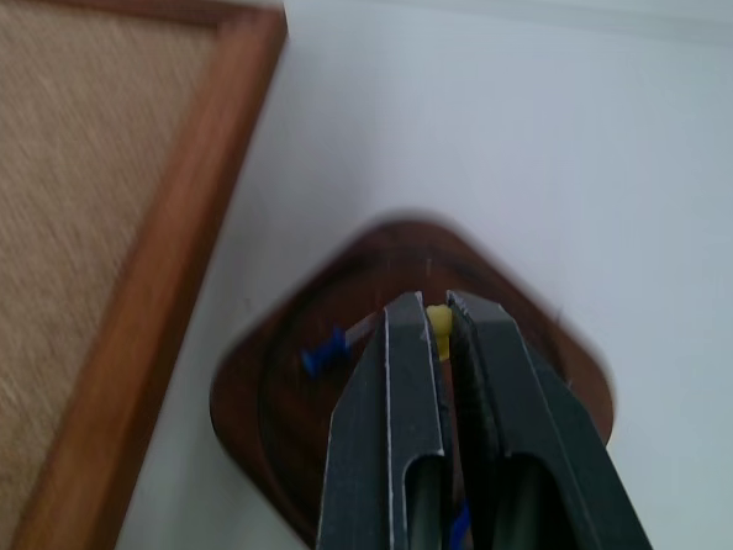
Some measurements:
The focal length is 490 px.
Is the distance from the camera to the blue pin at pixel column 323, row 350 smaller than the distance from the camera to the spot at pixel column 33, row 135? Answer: Yes
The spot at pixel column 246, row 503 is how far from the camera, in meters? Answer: 0.126 m
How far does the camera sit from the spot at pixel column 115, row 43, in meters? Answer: 0.178 m
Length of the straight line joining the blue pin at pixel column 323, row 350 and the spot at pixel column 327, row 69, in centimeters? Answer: 10.9 cm
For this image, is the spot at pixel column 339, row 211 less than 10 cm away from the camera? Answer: No
